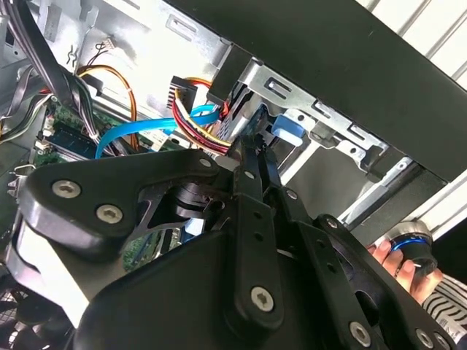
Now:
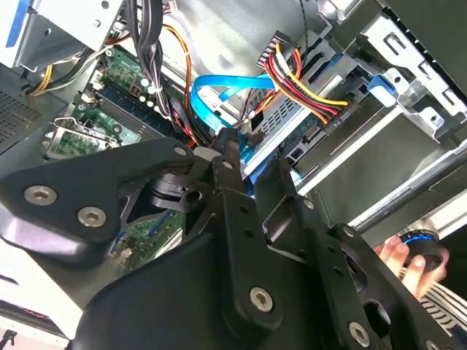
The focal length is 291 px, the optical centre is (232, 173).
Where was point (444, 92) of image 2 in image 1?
[350, 128]
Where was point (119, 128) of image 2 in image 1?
hidden
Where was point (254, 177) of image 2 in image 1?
hidden
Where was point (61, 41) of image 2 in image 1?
out of view
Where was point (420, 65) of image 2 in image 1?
[314, 105]
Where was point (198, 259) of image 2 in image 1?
on the gripper
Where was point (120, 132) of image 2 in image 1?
hidden
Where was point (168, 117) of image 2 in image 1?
hidden
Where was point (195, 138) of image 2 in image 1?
hidden
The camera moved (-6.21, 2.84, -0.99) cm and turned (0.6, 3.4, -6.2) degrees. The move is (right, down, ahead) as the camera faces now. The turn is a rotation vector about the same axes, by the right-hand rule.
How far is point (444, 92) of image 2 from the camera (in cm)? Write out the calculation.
Same point in image 1: (350, 128)
Lens distortion: small
Corrected for the turn = (350, 128) rotated by (-0.6, -3.4, 6.2) degrees = (334, 144)
Parallax in x = 334 - 444 = -110 px
Pixels from centre = 334 - 232 = 102 px
Depth = (focal length * move right - pixels from centre * move ahead) / parallax = (291 * (-6.21) - 102 * (-0.99)) / (-110) = (-1807.11 - (-100.98)) / (-110) = -1706.13 / (-110) = 15.5 cm
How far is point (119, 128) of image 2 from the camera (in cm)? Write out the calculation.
Same point in image 1: hidden, so can't triangulate
Estimated depth: about 33.4 cm
